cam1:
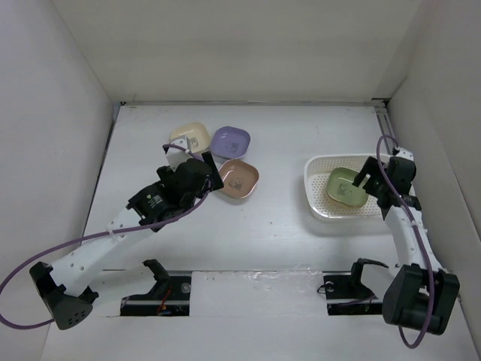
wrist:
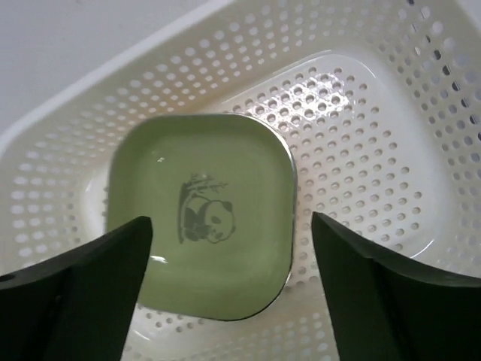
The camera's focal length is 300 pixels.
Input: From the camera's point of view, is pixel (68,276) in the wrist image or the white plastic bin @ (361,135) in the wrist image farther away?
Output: the white plastic bin @ (361,135) in the wrist image
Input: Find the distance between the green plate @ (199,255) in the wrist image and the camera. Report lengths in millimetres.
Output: approximately 248mm
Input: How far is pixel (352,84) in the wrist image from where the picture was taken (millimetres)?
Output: approximately 238mm
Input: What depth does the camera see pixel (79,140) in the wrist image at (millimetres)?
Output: approximately 245mm
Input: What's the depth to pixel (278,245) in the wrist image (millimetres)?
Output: approximately 228mm
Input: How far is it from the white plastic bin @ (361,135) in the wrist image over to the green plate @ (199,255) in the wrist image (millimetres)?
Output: approximately 165mm
